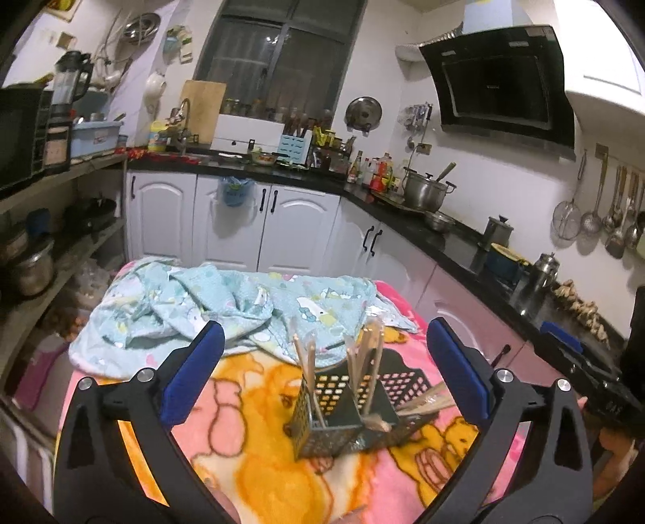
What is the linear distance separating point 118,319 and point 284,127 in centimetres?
170.2

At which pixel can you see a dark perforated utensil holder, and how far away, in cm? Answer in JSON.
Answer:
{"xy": [343, 419], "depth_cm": 27.5}

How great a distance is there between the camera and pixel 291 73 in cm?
156.5

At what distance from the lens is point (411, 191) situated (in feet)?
3.881

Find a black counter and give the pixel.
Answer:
(464, 242)

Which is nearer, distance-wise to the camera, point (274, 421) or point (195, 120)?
point (274, 421)

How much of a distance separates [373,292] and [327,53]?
1951 millimetres

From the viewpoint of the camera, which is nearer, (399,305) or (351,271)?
(399,305)

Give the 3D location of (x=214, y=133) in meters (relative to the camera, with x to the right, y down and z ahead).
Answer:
(-0.778, -0.892, 1.520)

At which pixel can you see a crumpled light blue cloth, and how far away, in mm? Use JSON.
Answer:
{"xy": [226, 306], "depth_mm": 429}

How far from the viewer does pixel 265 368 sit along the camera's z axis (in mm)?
392

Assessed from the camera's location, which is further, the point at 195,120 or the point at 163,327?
the point at 195,120

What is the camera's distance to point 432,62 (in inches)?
39.89

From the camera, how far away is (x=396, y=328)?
58.8 centimetres

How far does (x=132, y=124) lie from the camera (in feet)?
3.426

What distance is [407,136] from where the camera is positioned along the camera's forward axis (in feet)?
5.571

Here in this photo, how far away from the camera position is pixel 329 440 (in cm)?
23.2

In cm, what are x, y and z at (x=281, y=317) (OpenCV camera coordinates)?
(-8.0, 12.1, 48.1)

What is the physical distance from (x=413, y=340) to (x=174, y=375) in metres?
0.584

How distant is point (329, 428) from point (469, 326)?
554 millimetres
